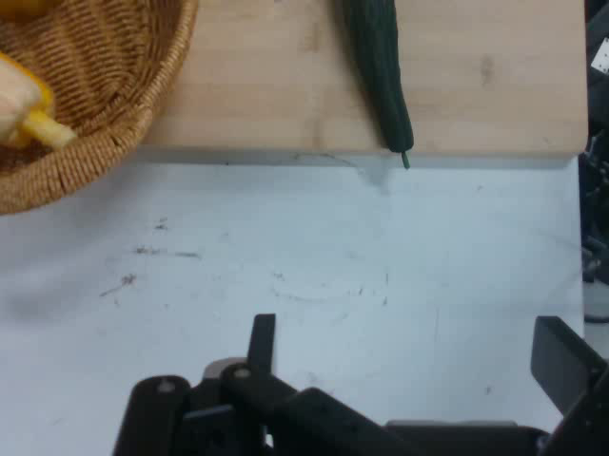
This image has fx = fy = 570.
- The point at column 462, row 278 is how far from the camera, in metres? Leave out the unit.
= 0.403
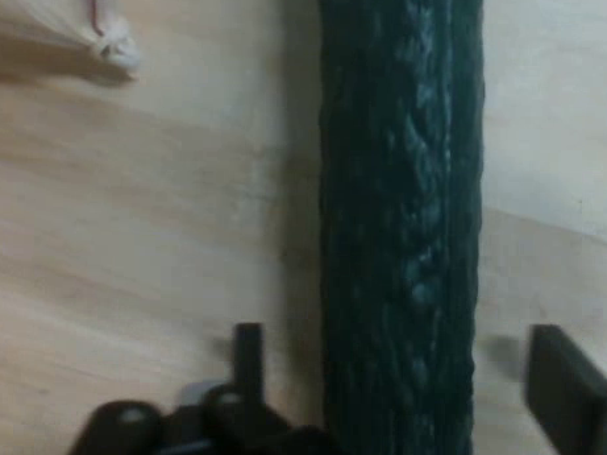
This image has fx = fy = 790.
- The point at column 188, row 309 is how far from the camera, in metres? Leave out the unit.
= 0.215
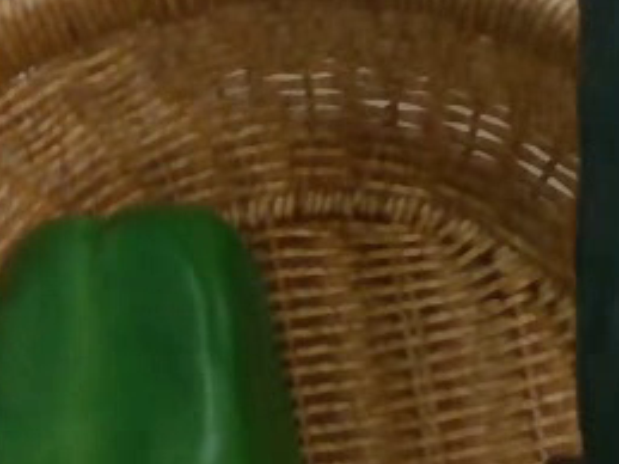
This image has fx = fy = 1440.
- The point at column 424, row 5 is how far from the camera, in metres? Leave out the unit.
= 0.334
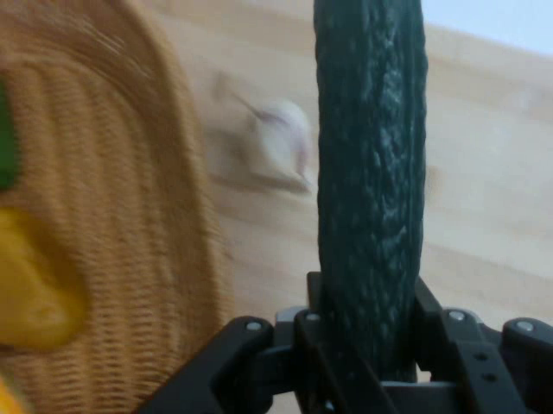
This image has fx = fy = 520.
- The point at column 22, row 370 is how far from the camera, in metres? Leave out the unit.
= 0.336
